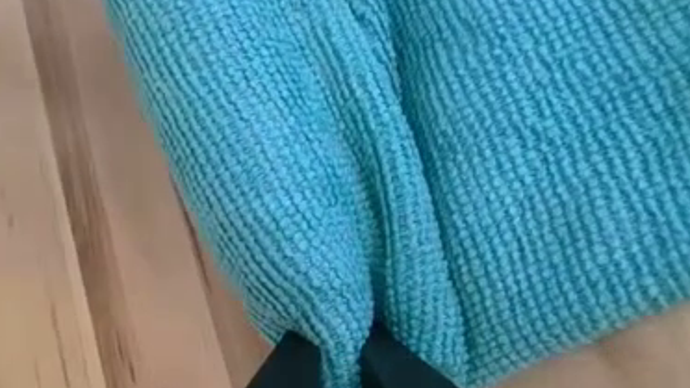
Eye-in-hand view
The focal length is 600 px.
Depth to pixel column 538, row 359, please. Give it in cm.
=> about 10.2 cm
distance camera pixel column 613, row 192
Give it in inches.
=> about 4.0 in
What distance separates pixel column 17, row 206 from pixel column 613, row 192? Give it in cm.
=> about 17.9 cm
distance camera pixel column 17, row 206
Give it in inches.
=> about 7.6 in
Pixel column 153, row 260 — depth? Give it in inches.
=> about 6.1 in
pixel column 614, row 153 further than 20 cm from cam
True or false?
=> false
